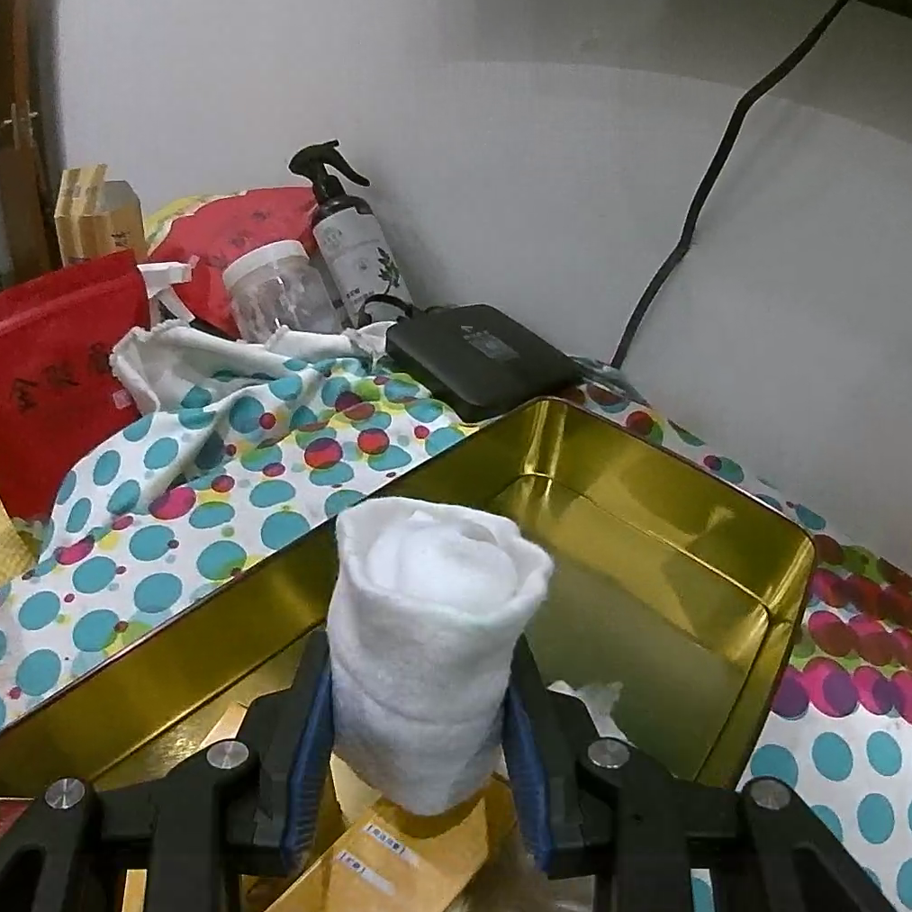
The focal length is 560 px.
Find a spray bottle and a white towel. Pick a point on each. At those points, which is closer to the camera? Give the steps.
Spray bottle: pixel (351, 239), depth ~ 41.2 cm
White towel: pixel (436, 593), depth ~ 9.0 cm
Depths: 9.0 < 41.2
Closer to the camera: white towel
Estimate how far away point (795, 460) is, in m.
0.290
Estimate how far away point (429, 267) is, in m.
0.450
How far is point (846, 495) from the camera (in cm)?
26.8
